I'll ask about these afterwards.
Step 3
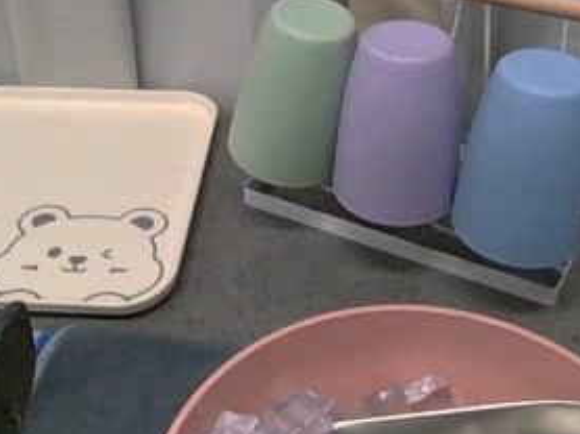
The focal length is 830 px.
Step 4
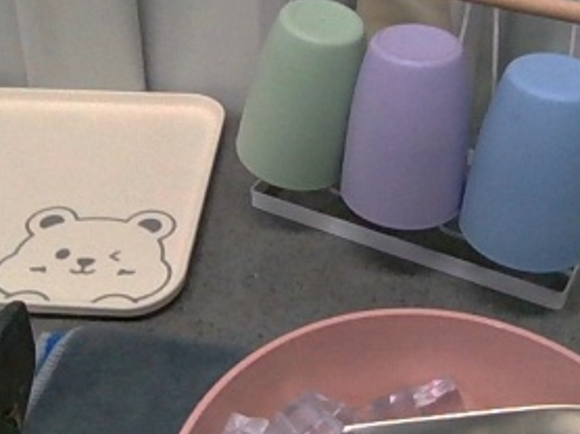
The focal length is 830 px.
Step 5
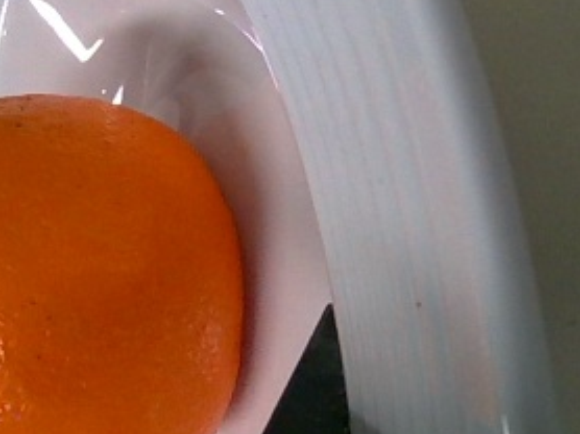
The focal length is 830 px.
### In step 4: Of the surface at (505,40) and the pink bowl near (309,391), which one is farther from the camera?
surface at (505,40)

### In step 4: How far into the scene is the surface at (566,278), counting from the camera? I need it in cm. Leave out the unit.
52.1

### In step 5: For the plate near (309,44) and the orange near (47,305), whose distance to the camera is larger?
orange

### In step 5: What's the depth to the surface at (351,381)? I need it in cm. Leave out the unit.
7.7

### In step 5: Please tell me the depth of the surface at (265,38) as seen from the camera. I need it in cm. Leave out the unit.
8.3

